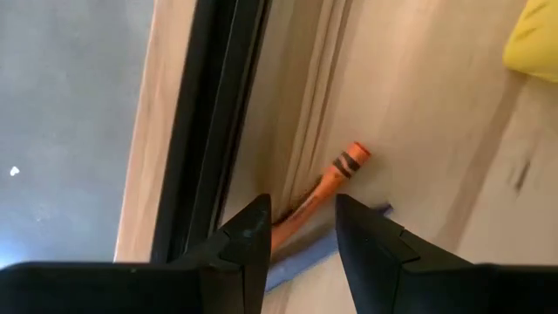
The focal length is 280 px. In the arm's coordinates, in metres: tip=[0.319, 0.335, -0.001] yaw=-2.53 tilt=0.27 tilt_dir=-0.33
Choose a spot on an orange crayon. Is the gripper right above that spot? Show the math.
Orange crayon: pixel (330, 181)
Where the gripper would land: (307, 207)
Error right in the image ≈ 0.010 m
Error up in the image ≈ 0.010 m
Image right, in the arm's axes = (cos(yaw), sin(yaw)) = (cos(-2.53), sin(-2.53)) = (-0.819, -0.574)
Image up, in the arm's axes = (-sin(yaw), cos(yaw)) = (0.574, -0.819)
Move = error right * image right + error up * image up = 0.010 * (-0.819, -0.574) + 0.010 * (0.574, -0.819) = (-0.002, -0.014) m
New position = tip + move = (0.319, 0.335) + (-0.002, -0.014) = (0.317, 0.321) m
Distance to move = sqrt((-0.002)^2 + (-0.014)^2) = 0.014 m
Lined up (within 0.02 m)? 0.014 < 0.02, so yes
